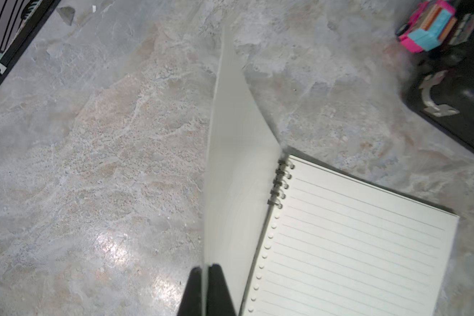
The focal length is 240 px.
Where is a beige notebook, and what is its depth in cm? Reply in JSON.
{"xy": [331, 253], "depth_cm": 24.2}
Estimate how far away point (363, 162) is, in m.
0.249
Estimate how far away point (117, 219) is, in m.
0.246
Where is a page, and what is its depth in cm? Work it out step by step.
Position in the image: (357, 245)
Opposite edges: (260, 249), (436, 297)
Size in the image = sqrt((436 - 260)^2 + (297 - 249)^2) = 182 px
True size: about 18.0 cm
Distance from the camera = focal length * true size / size in the image = 240 * 18.0 / 182 = 23.7 cm
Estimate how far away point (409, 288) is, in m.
0.240
